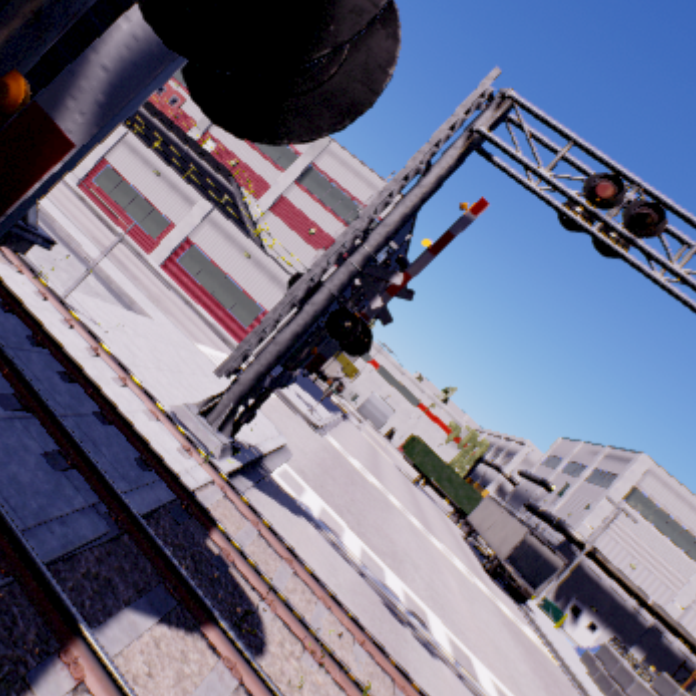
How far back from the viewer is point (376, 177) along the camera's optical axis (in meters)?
45.6

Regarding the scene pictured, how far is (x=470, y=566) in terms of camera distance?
40.5 meters

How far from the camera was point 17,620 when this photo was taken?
4487mm

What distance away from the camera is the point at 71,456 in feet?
22.6

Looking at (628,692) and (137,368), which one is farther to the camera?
(628,692)

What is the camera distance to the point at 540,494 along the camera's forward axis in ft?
245

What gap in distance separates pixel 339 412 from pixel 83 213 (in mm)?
37024

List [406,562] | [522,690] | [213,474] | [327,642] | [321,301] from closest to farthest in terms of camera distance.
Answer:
[327,642] < [213,474] < [321,301] < [522,690] < [406,562]

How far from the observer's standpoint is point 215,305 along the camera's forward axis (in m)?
37.1

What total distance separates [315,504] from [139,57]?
17027mm

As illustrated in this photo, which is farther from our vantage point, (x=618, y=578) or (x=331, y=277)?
(x=618, y=578)

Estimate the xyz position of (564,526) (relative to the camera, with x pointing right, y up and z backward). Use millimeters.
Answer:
(16779, -13714, -58888)

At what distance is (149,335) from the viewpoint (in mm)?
16586

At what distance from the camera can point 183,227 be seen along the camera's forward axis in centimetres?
3734

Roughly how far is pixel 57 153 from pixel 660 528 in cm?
6455

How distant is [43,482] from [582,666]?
41.3m

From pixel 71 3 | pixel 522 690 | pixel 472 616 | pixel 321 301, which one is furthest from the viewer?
pixel 472 616

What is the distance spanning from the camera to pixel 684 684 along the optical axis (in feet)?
186

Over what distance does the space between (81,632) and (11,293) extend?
6.18 meters

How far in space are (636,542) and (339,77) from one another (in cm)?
6350

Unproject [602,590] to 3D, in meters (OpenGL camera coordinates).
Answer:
(19.41, -18.48, -59.18)

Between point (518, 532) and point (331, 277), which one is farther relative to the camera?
point (518, 532)

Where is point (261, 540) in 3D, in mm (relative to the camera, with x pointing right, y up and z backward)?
(-1471, -2962, -10736)
